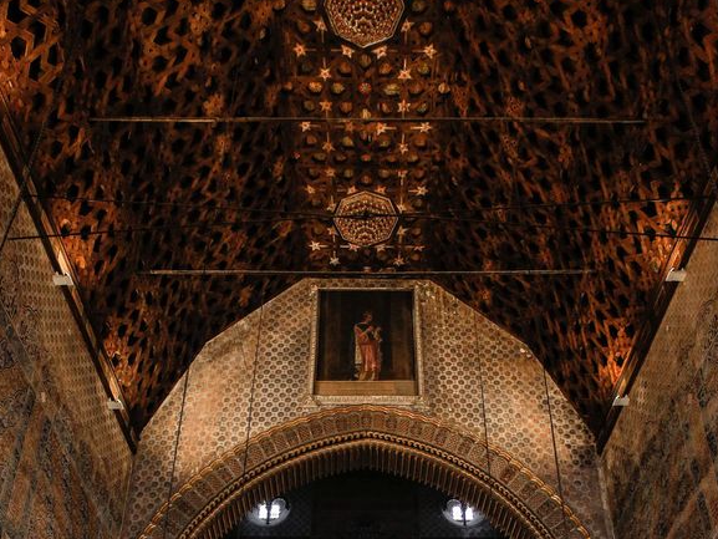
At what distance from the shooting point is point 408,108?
10.7m

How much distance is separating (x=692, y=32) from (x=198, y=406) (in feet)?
23.6

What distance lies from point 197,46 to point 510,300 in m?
5.12

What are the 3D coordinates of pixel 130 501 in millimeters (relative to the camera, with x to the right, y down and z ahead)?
(-2653, 2682, 10451)

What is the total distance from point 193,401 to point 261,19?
4.78 m

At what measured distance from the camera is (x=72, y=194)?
808 centimetres

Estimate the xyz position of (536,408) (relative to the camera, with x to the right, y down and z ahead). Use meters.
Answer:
(2.21, 1.73, 11.12)

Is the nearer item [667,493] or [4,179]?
[4,179]

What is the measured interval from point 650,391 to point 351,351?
3986mm

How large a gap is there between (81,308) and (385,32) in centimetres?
434

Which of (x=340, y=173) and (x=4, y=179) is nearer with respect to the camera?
(x=4, y=179)

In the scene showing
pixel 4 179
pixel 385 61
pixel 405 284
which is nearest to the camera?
pixel 4 179

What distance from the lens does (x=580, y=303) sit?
10027mm

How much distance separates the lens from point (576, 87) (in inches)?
337

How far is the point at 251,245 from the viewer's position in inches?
447

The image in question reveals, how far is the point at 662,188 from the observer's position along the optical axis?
26.3 feet

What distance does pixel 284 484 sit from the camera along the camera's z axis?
423 inches

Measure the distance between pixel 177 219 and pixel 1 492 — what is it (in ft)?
12.4

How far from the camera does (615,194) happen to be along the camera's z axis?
8727mm

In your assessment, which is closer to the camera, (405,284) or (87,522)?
(87,522)

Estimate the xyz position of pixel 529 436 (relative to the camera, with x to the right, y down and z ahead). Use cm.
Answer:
(207, 202, 1085)

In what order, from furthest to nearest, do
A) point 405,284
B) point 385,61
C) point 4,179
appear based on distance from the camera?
point 405,284
point 385,61
point 4,179

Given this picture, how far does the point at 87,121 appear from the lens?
309 inches
